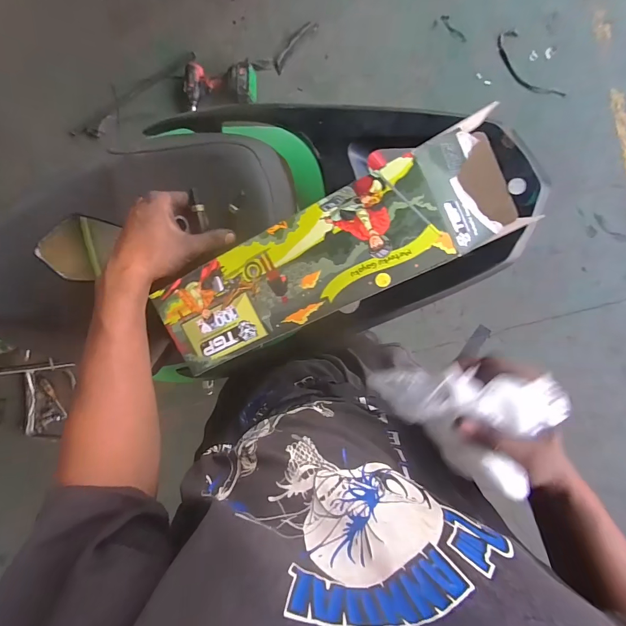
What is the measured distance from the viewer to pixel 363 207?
13.31 inches

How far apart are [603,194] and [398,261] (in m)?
1.199

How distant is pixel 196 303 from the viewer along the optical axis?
38.6cm

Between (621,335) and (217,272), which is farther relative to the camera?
(621,335)

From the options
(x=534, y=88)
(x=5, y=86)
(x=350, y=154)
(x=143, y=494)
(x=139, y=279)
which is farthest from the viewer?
(x=5, y=86)

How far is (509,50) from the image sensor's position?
45.69 inches

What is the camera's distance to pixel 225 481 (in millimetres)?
343

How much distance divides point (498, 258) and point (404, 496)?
26.7cm

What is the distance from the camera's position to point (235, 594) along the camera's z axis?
0.657ft

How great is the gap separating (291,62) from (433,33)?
46.9 centimetres

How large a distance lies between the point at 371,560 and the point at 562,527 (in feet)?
0.700

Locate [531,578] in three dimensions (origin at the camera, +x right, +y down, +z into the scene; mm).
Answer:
(127, 154, 213)

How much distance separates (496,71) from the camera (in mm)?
1167

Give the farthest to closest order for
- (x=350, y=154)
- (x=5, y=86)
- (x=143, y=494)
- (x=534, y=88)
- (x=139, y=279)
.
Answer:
(x=5, y=86), (x=534, y=88), (x=350, y=154), (x=139, y=279), (x=143, y=494)

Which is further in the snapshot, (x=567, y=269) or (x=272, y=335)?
(x=567, y=269)

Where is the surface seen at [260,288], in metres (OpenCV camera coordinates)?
(-0.053, -0.024, 0.370)

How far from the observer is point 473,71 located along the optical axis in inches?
46.27

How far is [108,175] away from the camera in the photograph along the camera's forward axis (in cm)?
49.6

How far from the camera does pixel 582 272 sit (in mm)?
1200

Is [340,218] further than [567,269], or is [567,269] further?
[567,269]

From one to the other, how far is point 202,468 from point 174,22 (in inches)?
58.86

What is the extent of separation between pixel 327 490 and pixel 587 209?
1.326m

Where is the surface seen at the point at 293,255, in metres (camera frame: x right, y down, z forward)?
(-0.019, -0.056, 0.358)
